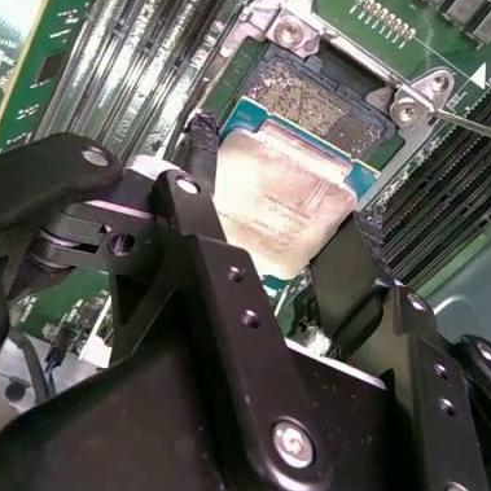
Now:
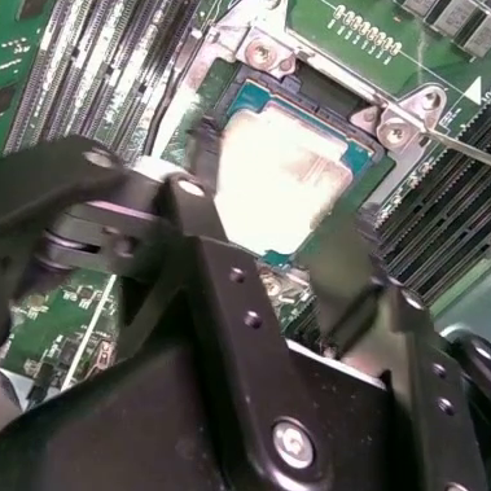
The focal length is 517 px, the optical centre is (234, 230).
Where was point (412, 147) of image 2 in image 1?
[421, 125]
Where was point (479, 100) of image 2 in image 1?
[484, 84]
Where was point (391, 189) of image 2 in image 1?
[400, 166]
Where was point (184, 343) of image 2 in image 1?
on the gripper
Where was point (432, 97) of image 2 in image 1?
[440, 81]
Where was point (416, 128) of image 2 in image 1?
[426, 108]
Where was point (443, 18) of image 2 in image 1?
[455, 7]
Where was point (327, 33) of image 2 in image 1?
[348, 17]
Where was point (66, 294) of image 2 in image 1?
hidden
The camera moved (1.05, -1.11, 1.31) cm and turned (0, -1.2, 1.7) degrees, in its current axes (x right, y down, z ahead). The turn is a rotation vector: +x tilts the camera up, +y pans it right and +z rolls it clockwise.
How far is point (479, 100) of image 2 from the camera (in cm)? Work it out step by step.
Match in image 1: (484, 84)
Lens distortion: small
With the camera's turn undone = (484, 84) rotated by (0, 1.2, -1.7) degrees = (493, 75)
Shift in y = 75 - 100 = -25 px
Pixels from centre = 75 - 230 = -155 px
Depth = (focal length * move down - pixels from centre * move ahead) / shift = (517 * (-1.11) - (-155) * 1.31) / (-25) = (-573.87 - (-203.05)) / (-25) = -370.82 / (-25) = 14.8 cm
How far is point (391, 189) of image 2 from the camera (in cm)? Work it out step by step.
Match in image 1: (400, 166)
Lens distortion: small
With the camera's turn undone = (400, 166) rotated by (0, 1.2, -1.7) degrees = (410, 160)
Shift in y = 160 - 189 = -29 px
Pixels from centre = 160 - 230 = -70 px
Depth = (focal length * move down - pixels from centre * move ahead) / shift = (517 * (-1.11) - (-70) * 1.31) / (-29) = (-573.87 - (-91.7)) / (-29) = -482.17 / (-29) = 16.6 cm
